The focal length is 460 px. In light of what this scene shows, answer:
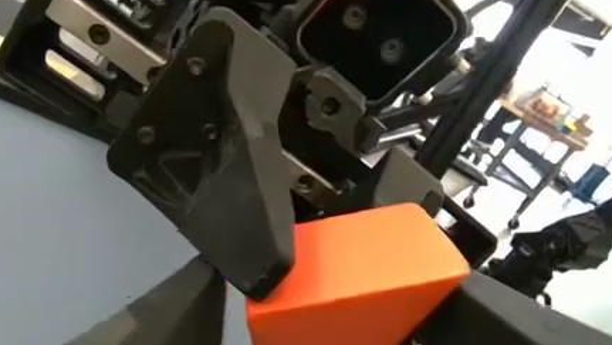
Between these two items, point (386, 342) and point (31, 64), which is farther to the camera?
point (31, 64)

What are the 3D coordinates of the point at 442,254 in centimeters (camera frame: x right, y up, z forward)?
(2.7, -1.7, 9.3)

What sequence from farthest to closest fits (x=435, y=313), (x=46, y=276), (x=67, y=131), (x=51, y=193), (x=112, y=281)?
1. (x=67, y=131)
2. (x=51, y=193)
3. (x=112, y=281)
4. (x=46, y=276)
5. (x=435, y=313)

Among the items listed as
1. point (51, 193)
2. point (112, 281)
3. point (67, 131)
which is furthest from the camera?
point (67, 131)

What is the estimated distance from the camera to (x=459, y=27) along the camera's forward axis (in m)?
0.171

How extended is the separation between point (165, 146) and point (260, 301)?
66mm

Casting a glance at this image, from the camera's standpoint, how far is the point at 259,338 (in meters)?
0.090

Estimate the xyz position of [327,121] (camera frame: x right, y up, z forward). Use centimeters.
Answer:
(0.8, 1.9, 17.7)

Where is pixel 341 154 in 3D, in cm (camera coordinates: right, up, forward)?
(1.4, 0.7, 18.3)

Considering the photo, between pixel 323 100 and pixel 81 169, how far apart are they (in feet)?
1.276

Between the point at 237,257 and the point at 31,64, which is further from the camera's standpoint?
the point at 31,64

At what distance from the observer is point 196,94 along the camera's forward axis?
0.135 meters

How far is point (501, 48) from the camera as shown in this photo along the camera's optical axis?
543mm

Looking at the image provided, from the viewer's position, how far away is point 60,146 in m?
0.491

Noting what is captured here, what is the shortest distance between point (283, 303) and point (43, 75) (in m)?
0.109

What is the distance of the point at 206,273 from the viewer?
90 millimetres

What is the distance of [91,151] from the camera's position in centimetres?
51.5

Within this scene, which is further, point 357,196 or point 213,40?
point 357,196

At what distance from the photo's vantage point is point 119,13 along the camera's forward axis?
0.144 meters

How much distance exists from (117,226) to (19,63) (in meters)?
0.311

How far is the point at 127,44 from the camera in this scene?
143 mm

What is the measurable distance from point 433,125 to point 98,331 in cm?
56.6

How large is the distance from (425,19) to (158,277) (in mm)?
315
